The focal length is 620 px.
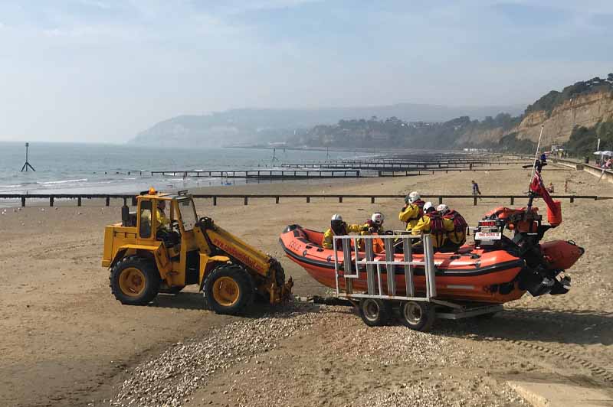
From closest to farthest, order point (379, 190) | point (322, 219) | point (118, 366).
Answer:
point (118, 366)
point (322, 219)
point (379, 190)

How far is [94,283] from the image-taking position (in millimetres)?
13547

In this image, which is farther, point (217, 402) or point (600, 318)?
point (600, 318)

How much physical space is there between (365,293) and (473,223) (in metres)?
13.0

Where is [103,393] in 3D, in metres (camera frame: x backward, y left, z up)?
(-7.73, 2.54, -2.38)

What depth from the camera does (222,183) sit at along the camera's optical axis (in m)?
60.6

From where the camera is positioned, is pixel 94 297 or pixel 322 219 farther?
pixel 322 219

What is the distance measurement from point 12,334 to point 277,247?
932cm

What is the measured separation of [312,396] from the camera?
23.7ft

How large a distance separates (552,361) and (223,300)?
559 cm

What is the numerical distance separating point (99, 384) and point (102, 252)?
10139 millimetres

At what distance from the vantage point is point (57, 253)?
17.6 meters

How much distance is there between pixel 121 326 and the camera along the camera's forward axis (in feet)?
34.1

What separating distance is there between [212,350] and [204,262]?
2571mm

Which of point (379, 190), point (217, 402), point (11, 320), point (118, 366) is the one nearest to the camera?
point (217, 402)

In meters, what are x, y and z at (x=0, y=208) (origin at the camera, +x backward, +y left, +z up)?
(-32.41, 16.06, -0.26)

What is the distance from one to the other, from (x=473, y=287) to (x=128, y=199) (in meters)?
29.9

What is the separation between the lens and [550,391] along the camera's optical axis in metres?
6.81

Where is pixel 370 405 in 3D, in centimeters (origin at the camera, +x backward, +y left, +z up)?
(-684, -71, -223)

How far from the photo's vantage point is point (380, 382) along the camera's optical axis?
748cm

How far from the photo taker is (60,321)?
10.6m

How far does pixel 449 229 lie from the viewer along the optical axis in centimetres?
1038
